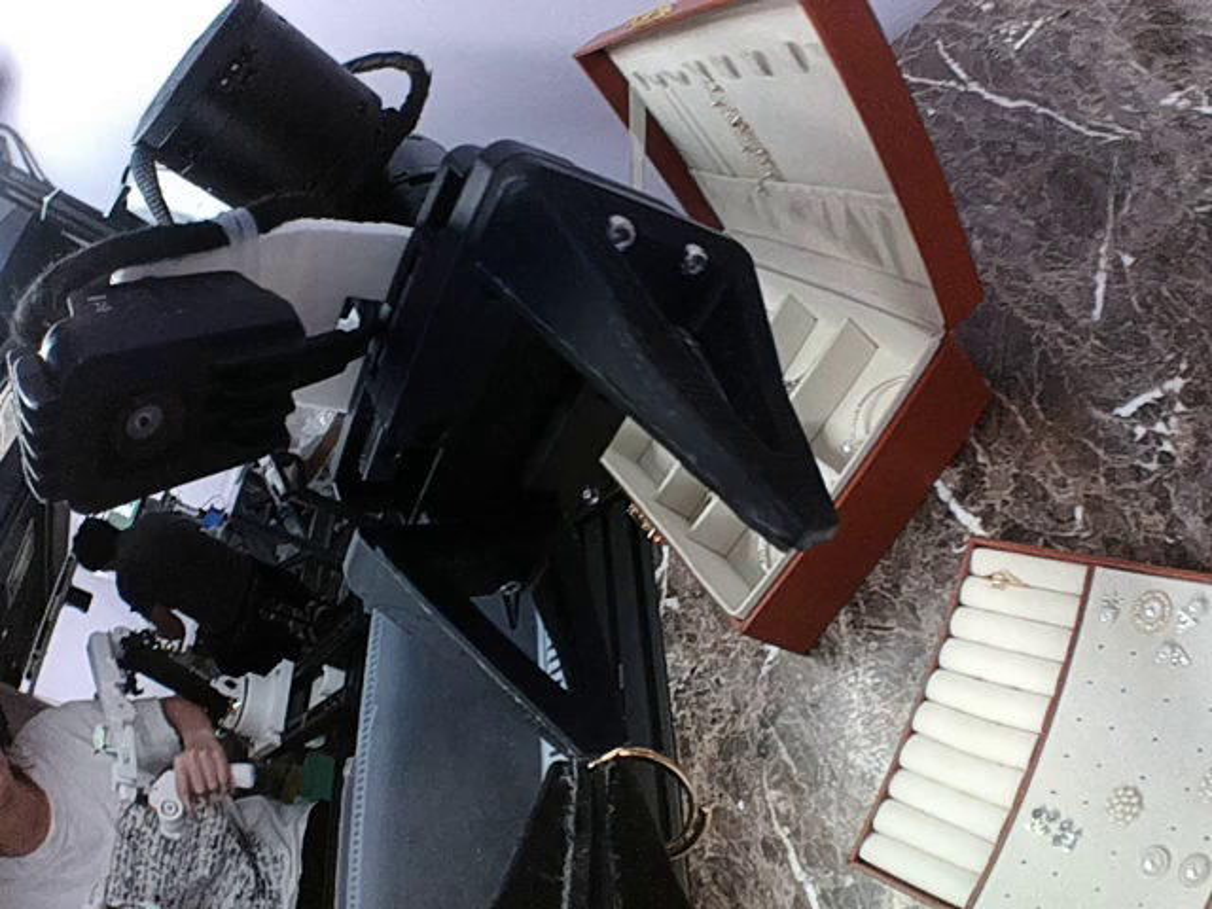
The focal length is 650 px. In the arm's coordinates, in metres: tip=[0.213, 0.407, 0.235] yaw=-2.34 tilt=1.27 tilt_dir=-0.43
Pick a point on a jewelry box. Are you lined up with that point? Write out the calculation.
Jewelry box: at (1050, 781)
Where the gripper would land if it went straight down: (970, 802)
Offset right in the picture ~ 0.034 m
Offset up in the picture ~ -0.002 m
Picture right, in the arm's axes = (cos(yaw), sin(yaw)) = (cos(-2.34), sin(-2.34)) = (-0.696, -0.718)
Picture up, in the arm's axes = (-sin(yaw), cos(yaw)) = (0.718, -0.696)
Move = offset right * picture right + offset up * picture up = 0.034 * (-0.696, -0.718) + (-0.002) * (0.718, -0.696) = (-0.025, -0.023) m
New position = tip + move = (0.213, 0.407) + (-0.025, -0.023) = (0.188, 0.384) m
Distance to move = sqrt((-0.025)**2 + (-0.023)**2) = 0.034 m
Lined up (within 0.02 m)? 0.034 >= 0.02, so no
